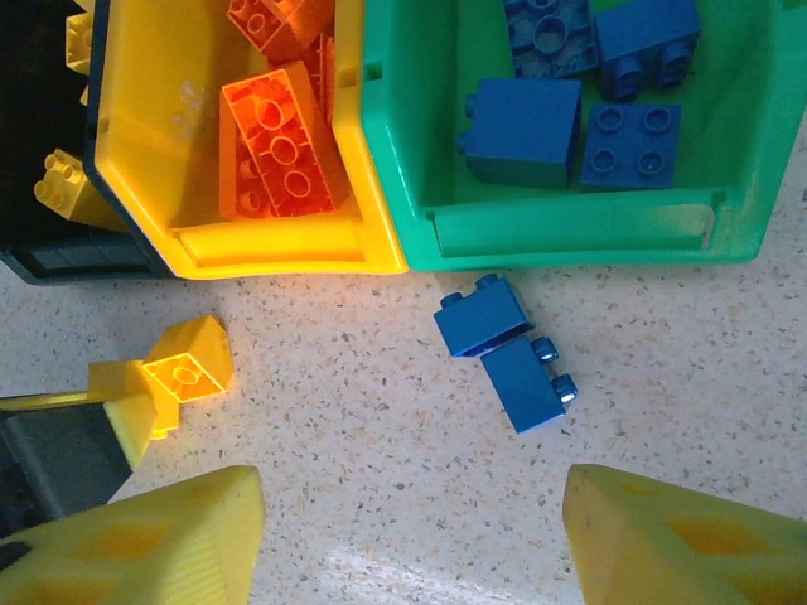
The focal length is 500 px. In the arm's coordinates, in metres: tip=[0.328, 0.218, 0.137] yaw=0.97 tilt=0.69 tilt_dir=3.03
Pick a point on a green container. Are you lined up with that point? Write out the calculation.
Green container: pixel (430, 51)
Where the gripper would land if lowered straight down: (519, 427)
Error right in the picture ≈ -0.021 m
Error up in the picture ≈ 0.147 m
Picture right, in the arm's axes = (cos(yaw), sin(yaw)) = (cos(0.97), sin(0.97)) = (0.565, 0.825)
Picture up, in the arm's axes = (-sin(yaw), cos(yaw)) = (-0.825, 0.565)
Move = error right × picture right + error up × picture up = -0.021 × (0.565, 0.825) + 0.147 × (-0.825, 0.565) = (-0.133, 0.066) m
Target = tip + move = (0.328, 0.218) + (-0.133, 0.066) = (0.195, 0.284) m
Length of the move = √((-0.133)² + 0.066²) = 0.148 m
Lined up (within 0.02 m)? 0.148 ≥ 0.02, so no
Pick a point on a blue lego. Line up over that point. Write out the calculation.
Blue lego: pixel (520, 141)
Where the gripper would land if lowered straight down: (519, 427)
Error right in the picture ≈ 0.011 m
Error up in the picture ≈ 0.107 m
Picture right, in the arm's axes = (cos(yaw), sin(yaw)) = (cos(0.97), sin(0.97)) = (0.565, 0.825)
Picture up, in the arm's axes = (-sin(yaw), cos(yaw)) = (-0.825, 0.565)
Move = error right × picture right + error up × picture up = 0.011 × (0.565, 0.825) + 0.107 × (-0.825, 0.565) = (-0.082, 0.070) m
Target = tip + move = (0.328, 0.218) + (-0.082, 0.070) = (0.246, 0.288) m
Length of the move = √((-0.082)² + 0.070²) = 0.108 m
Already lined up (within 0.02 m)? 0.108 ≥ 0.02, so no
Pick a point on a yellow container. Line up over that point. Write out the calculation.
Yellow container: pixel (172, 53)
Where the gripper would land if lowered straight down: (519, 427)
Error right in the picture ≈ -0.140 m
Error up in the picture ≈ 0.169 m
Picture right, in the arm's axes = (cos(yaw), sin(yaw)) = (cos(0.97), sin(0.97)) = (0.565, 0.825)
Picture up, in the arm's axes = (-sin(yaw), cos(yaw)) = (-0.825, 0.565)
Move = error right × picture right + error up × picture up = -0.140 × (0.565, 0.825) + 0.169 × (-0.825, 0.565) = (-0.219, -0.020) m
Target = tip + move = (0.328, 0.218) + (-0.219, -0.020) = (0.109, 0.198) m
Length of the move = √((-0.219)² + (-0.020)²) = 0.220 m
Already lined up (within 0.02 m)? 0.220 ≥ 0.02, so no
